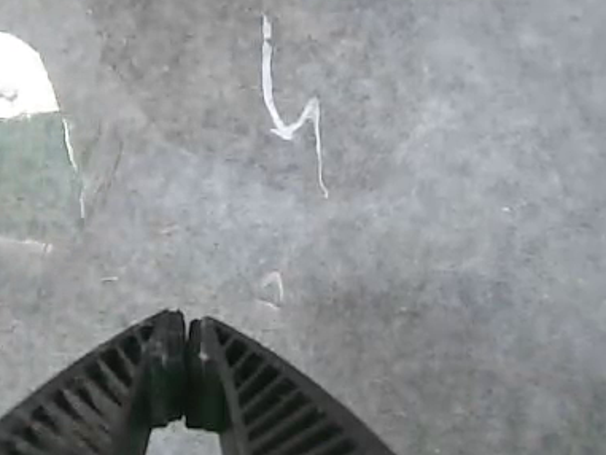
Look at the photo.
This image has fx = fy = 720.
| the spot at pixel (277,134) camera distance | 18.9 centimetres |
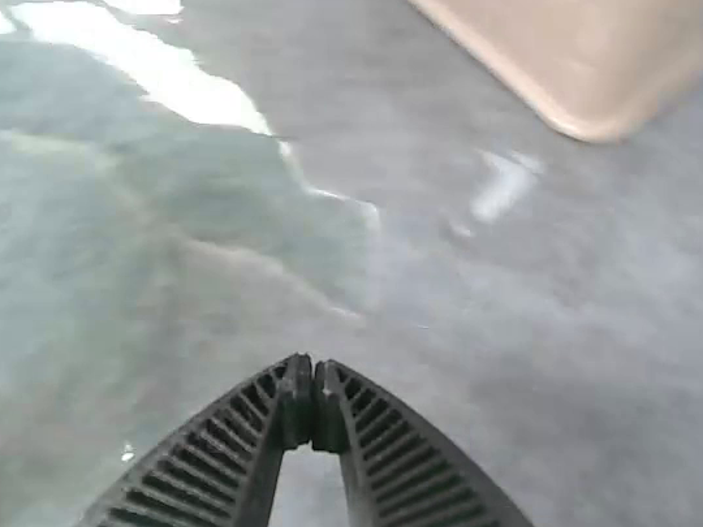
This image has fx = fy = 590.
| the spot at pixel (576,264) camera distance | 20.9 centimetres |
